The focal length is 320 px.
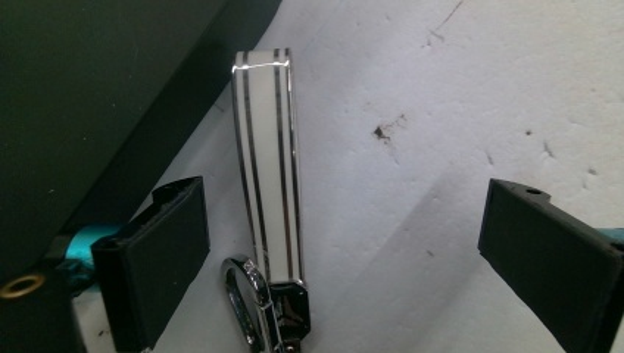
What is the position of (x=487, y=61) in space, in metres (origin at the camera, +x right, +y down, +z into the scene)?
(0.063, -0.042, 0.114)

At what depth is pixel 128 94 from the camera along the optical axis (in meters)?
0.086

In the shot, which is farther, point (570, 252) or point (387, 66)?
point (387, 66)

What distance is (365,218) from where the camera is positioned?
111 millimetres

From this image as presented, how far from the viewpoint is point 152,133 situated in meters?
0.091

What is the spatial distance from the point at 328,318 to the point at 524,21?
12.7cm

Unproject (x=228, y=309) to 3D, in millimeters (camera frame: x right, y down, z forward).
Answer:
(-29, 46, 109)

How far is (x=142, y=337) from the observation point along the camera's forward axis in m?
0.061

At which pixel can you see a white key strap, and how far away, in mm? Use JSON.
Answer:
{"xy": [267, 169], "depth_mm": 100}

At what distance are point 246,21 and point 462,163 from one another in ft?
0.284

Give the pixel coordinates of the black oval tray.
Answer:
[81,94]

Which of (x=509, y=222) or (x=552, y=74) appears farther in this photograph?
(x=552, y=74)

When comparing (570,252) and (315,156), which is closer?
(570,252)

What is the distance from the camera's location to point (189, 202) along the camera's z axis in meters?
0.086

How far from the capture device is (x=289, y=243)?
0.331 ft

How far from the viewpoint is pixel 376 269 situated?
0.359 ft

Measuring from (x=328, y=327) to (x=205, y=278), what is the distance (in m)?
0.045

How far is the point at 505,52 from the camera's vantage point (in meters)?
0.114
